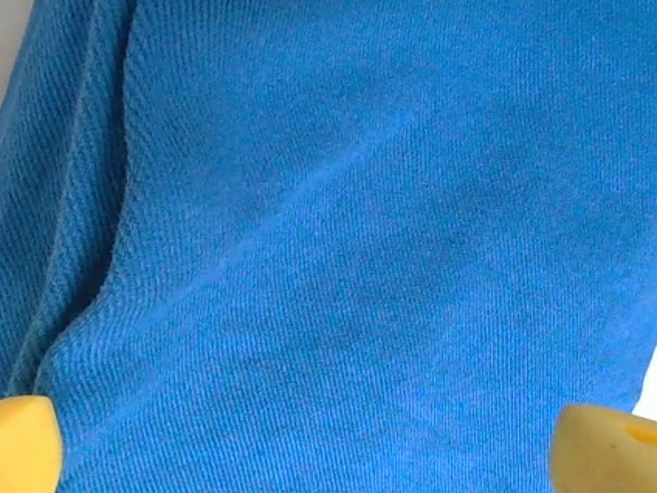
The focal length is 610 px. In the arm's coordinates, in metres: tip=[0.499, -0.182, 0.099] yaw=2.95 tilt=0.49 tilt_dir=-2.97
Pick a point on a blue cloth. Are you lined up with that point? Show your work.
Blue cloth: pixel (245, 289)
Going straight down, the gripper lands at: (197, 291)
Error right in the image ≈ 0.014 m
Error up in the image ≈ -0.004 m
Image right, in the arm's axes = (cos(yaw), sin(yaw)) = (cos(2.95), sin(2.95)) = (-0.982, 0.190)
Image up, in the arm's axes = (-sin(yaw), cos(yaw)) = (-0.190, -0.982)
Move = error right × image right + error up × image up = 0.014 × (-0.982, 0.190) + (-0.004) × (-0.190, -0.982) = (-0.013, 0.007) m
New position = tip + move = (0.499, -0.182) + (-0.013, 0.007) = (0.486, -0.175) m
Length of the move = √((-0.013)² + 0.007²) = 0.015 m
Lined up (within 0.02 m)? 0.015 < 0.02, so yes
